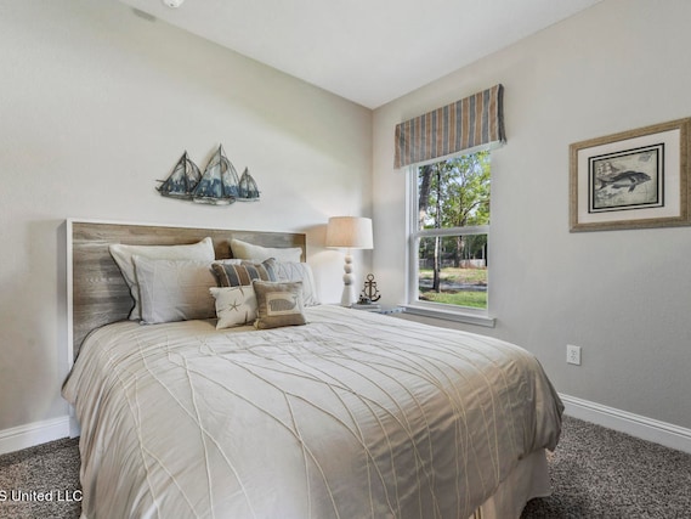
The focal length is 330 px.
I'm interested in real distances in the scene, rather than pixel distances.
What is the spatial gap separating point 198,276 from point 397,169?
84.5 inches

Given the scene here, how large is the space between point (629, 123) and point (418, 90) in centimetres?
174

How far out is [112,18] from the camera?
2.10 metres

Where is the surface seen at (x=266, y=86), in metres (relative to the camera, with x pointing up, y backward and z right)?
(1.41, -2.76, -0.64)

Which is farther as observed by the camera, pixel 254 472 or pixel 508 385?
pixel 508 385

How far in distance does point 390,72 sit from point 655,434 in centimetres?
310

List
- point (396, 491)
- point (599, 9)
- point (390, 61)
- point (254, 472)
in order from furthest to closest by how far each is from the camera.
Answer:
1. point (390, 61)
2. point (599, 9)
3. point (396, 491)
4. point (254, 472)

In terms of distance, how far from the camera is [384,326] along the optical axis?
1685 mm

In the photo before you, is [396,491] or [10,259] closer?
[396,491]

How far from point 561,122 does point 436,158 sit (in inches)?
38.7

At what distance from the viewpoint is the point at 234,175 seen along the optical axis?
255 centimetres

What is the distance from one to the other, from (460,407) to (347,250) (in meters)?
2.37

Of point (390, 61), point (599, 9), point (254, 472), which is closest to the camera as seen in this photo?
point (254, 472)

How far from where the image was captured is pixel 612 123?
195cm

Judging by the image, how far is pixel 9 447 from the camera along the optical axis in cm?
184

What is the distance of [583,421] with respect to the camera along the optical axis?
2.07m

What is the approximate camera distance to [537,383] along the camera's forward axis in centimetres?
130

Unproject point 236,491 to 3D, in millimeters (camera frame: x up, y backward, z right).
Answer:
(-400, -584, -186)

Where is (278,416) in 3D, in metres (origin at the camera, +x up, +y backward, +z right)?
(-0.36, -0.76, -0.15)

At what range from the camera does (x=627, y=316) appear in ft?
6.25

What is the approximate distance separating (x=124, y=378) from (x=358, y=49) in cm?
256

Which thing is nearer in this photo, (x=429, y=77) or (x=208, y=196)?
(x=208, y=196)

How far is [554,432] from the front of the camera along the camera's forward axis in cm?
130
